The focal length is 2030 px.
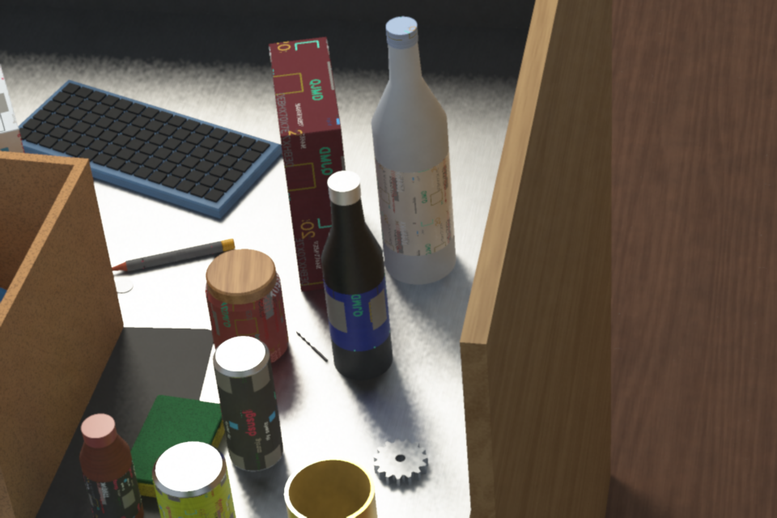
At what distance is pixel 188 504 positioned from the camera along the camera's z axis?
5.780 feet

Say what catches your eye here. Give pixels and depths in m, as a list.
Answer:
- bottle (108, 470): 1.827 m

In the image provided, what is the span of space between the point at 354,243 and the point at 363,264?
0.024 meters

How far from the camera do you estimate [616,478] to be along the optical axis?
116.75 inches

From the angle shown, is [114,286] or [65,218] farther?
[114,286]

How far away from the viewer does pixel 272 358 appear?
2.033 meters

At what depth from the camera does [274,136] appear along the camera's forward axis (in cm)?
232.6

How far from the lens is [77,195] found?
6.345 feet

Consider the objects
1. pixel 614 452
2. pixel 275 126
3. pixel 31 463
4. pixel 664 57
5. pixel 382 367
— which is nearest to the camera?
pixel 31 463

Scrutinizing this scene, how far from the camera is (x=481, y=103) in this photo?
7.695ft

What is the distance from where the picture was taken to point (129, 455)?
6.047 feet

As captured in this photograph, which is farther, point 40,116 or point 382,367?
point 40,116

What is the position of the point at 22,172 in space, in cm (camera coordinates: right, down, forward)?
(-35.6, -8.4, 197.2)

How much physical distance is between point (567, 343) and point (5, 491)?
0.635 m

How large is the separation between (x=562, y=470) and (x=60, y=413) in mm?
563

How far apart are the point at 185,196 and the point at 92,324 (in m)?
0.271

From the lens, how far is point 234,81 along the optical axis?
7.913 feet

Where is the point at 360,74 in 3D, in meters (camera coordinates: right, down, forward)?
(-0.033, -0.218, 2.404)
